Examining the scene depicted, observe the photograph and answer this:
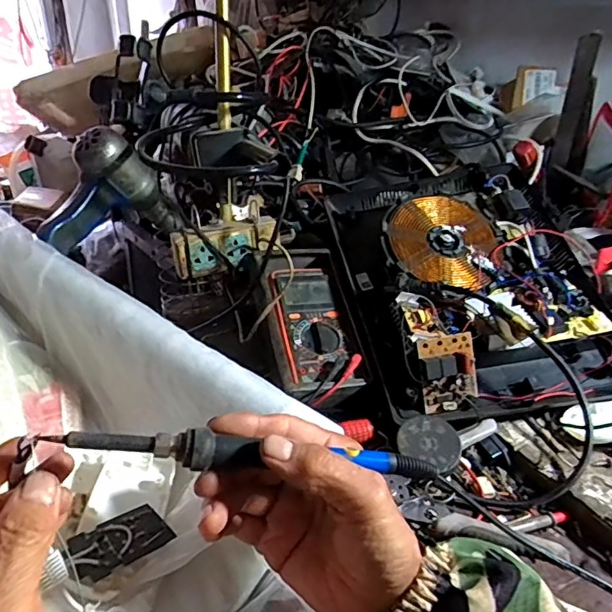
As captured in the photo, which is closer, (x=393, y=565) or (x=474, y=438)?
(x=393, y=565)

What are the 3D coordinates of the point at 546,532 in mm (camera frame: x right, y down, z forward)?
(210, 198, 450)

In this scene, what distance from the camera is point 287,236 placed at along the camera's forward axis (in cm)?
68.7

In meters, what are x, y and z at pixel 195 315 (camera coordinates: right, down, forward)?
(-0.148, 0.012, 0.687)

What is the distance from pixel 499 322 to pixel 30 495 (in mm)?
442

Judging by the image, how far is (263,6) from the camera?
5.203ft

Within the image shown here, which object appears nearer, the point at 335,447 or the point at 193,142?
the point at 335,447

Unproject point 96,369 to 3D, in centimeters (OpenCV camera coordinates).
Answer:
(-18.3, 5.5, 44.9)

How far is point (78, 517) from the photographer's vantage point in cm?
36.1

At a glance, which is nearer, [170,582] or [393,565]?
[393,565]

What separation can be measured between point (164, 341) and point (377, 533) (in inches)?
9.44

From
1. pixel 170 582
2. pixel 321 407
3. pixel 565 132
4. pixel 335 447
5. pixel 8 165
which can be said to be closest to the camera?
pixel 335 447

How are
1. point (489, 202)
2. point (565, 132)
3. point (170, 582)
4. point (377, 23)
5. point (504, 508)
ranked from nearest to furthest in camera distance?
point (170, 582), point (504, 508), point (489, 202), point (565, 132), point (377, 23)

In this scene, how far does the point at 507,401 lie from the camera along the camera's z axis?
0.54 m

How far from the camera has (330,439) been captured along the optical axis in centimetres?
30.5

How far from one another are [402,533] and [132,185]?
0.47m

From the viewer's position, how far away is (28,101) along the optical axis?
1499mm

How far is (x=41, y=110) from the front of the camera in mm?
1517

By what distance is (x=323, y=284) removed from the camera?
638mm

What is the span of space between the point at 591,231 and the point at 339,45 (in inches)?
23.67

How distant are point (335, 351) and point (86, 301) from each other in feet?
0.85

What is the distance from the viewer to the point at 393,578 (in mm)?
266

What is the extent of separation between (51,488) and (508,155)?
0.87 m
